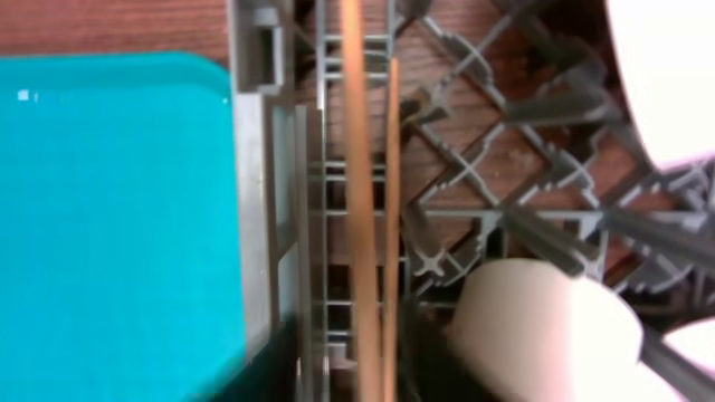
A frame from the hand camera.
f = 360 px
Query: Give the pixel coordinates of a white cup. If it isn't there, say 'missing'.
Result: (547, 335)
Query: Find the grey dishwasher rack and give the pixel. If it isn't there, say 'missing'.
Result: (251, 223)
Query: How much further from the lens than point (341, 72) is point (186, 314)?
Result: Looks like 4.3 cm.
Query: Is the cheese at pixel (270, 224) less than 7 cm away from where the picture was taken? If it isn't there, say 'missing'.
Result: missing
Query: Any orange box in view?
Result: No.
